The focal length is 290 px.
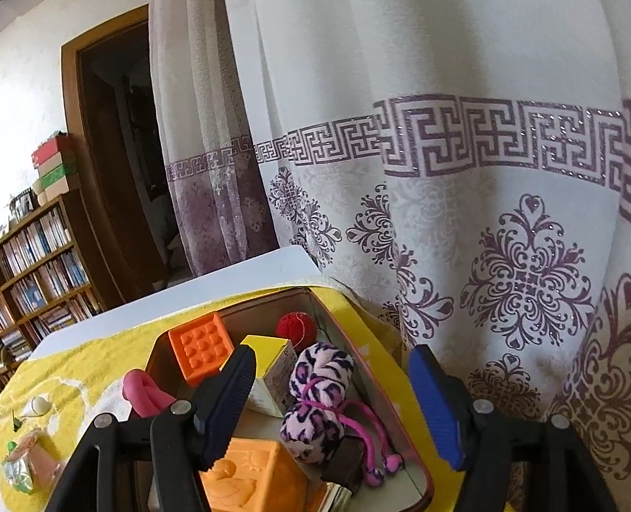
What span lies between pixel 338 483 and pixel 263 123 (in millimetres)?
664

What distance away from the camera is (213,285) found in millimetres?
528

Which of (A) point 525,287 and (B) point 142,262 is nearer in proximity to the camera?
(A) point 525,287

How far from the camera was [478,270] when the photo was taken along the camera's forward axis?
0.20m

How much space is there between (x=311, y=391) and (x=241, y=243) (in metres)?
0.61

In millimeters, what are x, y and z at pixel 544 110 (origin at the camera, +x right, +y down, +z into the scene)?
(148, -101, 126)

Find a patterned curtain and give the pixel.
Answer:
(501,237)

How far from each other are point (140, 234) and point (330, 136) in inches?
92.55

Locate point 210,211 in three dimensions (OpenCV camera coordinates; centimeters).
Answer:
(-28.2, -12.3, 73.0)

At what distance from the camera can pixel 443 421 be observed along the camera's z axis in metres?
0.07

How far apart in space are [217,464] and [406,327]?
0.575 ft

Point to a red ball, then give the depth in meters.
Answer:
(296, 327), 0.272 meters

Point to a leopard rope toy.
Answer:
(319, 391)

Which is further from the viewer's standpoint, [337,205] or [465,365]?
[337,205]

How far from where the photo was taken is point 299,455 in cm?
14.6

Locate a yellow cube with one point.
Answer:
[274,358]

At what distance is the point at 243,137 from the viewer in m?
0.67

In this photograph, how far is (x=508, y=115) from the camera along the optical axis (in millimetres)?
148

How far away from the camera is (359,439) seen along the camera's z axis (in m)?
0.15

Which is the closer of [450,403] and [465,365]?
[450,403]

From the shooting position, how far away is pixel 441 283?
18.3 cm
